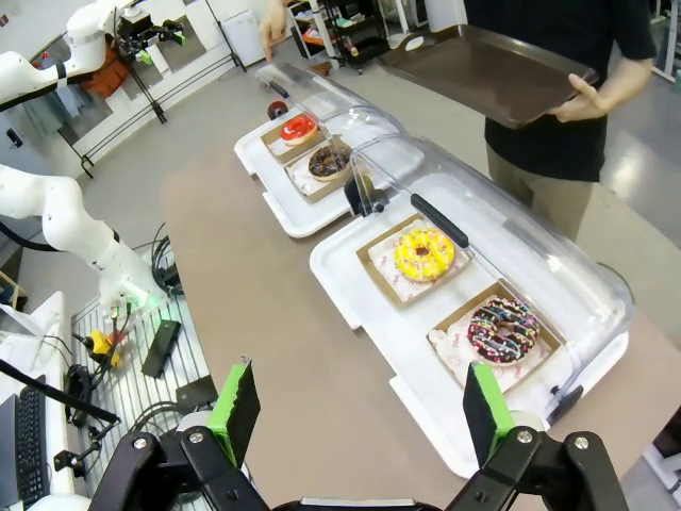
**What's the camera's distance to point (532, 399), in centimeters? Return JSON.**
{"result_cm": 41.6}

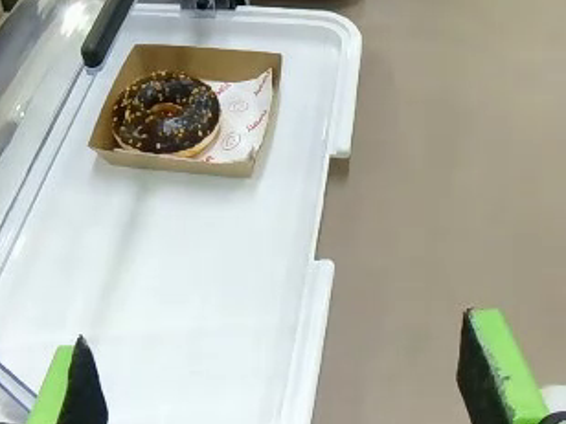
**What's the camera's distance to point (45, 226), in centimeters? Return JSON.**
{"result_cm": 51.3}

